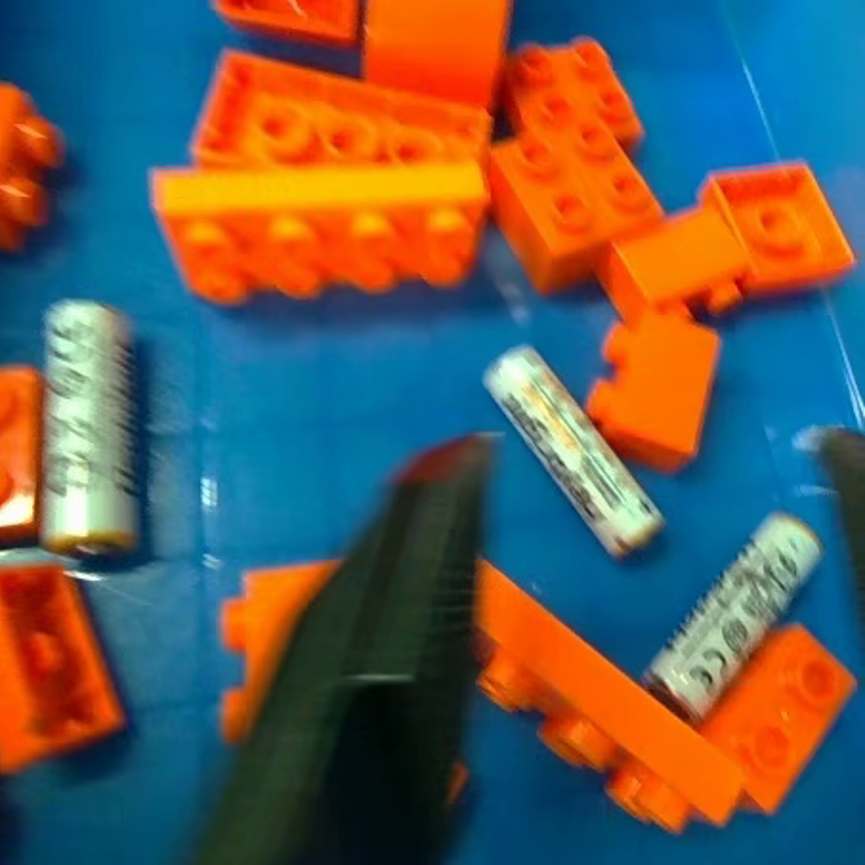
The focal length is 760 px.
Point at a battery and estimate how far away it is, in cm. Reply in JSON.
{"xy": [583, 464], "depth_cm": 15.5}
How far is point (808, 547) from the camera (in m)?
0.163
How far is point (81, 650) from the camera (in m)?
0.125
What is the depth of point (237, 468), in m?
0.149
